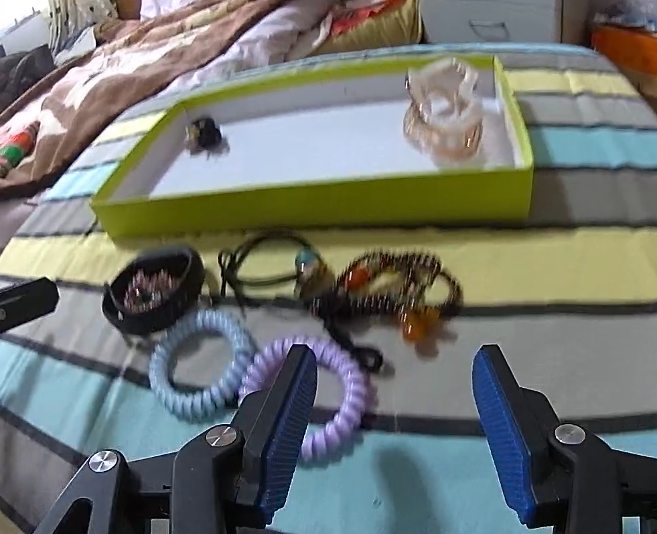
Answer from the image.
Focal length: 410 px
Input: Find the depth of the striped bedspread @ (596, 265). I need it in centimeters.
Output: roughly 16.0 centimeters
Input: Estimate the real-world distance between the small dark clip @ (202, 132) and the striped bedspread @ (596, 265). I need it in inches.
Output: roughly 11.5 inches
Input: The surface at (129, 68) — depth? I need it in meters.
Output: roughly 0.929 meters
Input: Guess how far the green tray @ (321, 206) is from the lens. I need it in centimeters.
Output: roughly 20.8 centimeters
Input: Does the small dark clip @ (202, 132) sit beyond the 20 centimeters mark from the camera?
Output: yes
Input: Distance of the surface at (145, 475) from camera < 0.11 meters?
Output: yes
